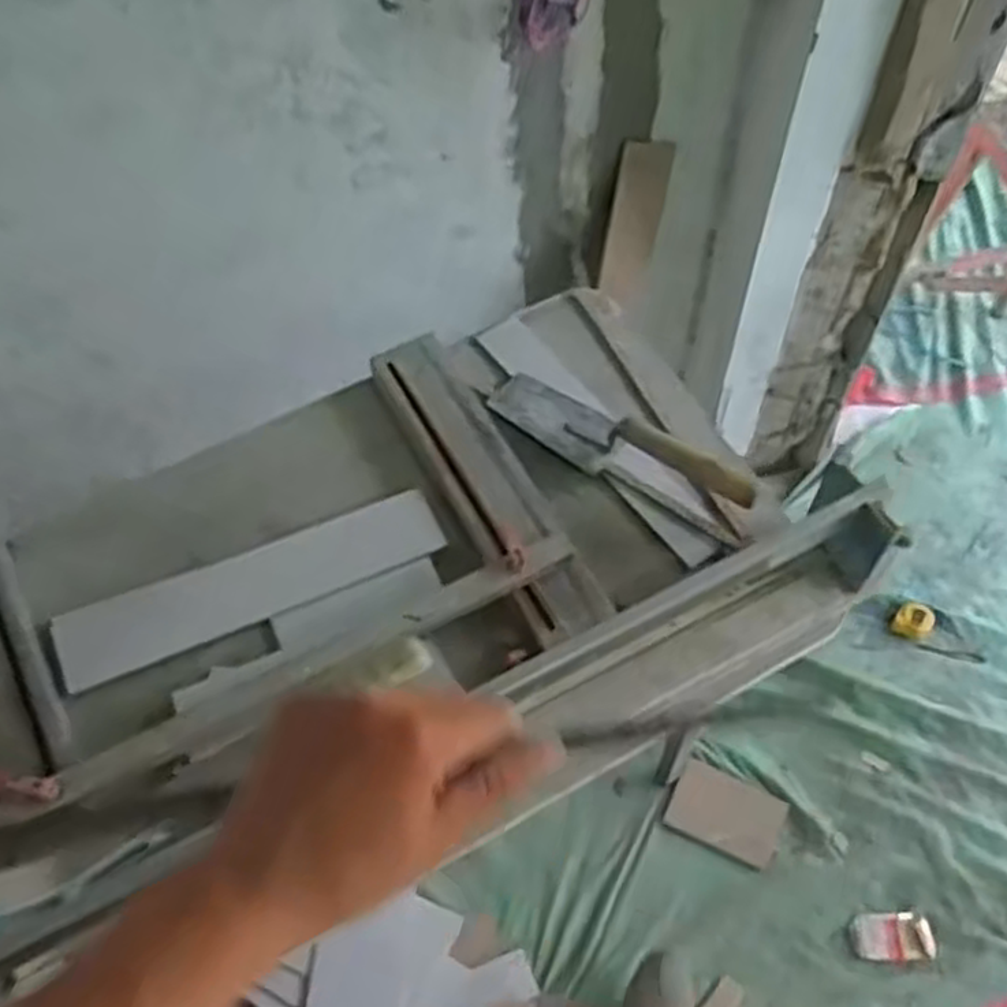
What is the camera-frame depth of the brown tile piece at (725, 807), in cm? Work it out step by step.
Opposite edges: (671, 791), (781, 842)
Actual size across the view ≈ 20.0 cm
Size in pixels = sqrt((781 - 671)^2 + (842 - 791)^2) = 121 px
Focal length ≈ 980 px
Depth = focal length * actual size / size in pixels = 980 * 20.0 / 121 = 162.0 cm
